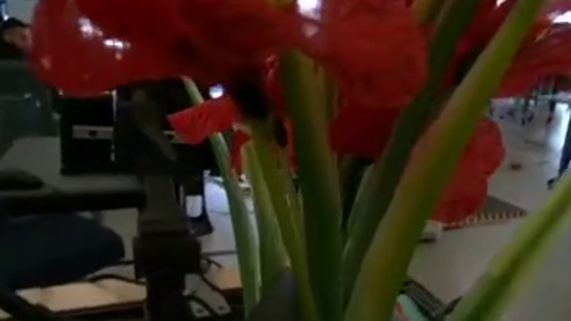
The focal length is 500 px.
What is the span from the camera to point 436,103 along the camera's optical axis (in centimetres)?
8.3

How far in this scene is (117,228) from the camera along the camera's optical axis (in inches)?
63.05

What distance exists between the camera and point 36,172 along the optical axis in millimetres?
1121

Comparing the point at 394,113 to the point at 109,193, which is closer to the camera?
the point at 394,113

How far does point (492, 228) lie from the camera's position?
3461mm

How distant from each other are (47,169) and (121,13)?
47.62 inches

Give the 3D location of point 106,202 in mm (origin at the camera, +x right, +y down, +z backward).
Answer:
(-395, 92, -1099)

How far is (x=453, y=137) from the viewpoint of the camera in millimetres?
75

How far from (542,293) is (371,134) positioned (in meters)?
2.88

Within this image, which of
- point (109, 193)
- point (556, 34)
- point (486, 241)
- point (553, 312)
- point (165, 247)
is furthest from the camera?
point (486, 241)

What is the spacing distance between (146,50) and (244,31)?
16 mm

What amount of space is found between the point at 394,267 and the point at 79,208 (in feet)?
3.67

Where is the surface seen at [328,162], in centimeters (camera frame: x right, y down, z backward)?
(0.7, 0.0, -8.3)

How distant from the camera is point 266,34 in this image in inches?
3.10

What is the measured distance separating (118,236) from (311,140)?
161.0 cm

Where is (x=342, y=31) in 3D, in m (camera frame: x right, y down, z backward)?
(0.008, -0.019, -0.079)

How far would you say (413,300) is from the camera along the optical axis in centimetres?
75.8

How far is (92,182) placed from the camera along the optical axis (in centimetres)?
113.3

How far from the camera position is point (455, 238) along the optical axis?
328.4 centimetres

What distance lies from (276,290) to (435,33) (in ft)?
0.17

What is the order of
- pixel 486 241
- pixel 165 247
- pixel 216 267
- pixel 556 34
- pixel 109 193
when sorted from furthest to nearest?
pixel 486 241
pixel 109 193
pixel 216 267
pixel 165 247
pixel 556 34

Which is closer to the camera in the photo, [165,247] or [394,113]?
[394,113]

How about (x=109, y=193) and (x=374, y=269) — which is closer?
(x=374, y=269)
